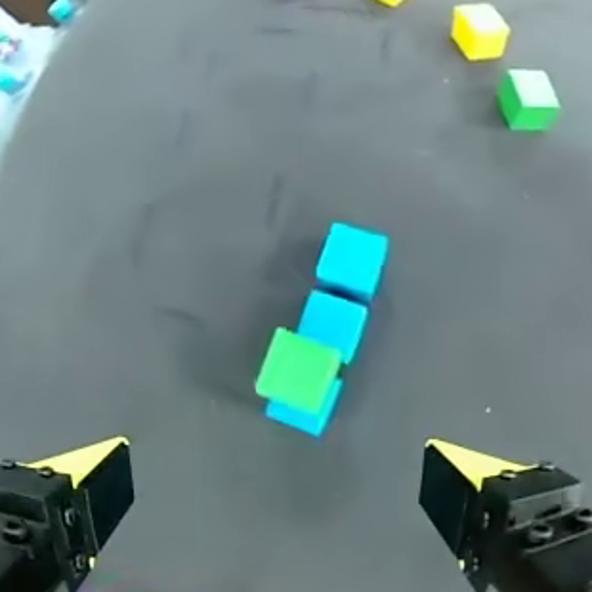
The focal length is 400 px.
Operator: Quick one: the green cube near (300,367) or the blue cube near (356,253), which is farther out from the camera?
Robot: The blue cube.
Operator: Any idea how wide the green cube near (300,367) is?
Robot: 3.0 cm.
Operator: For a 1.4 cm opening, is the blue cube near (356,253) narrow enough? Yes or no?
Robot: No.
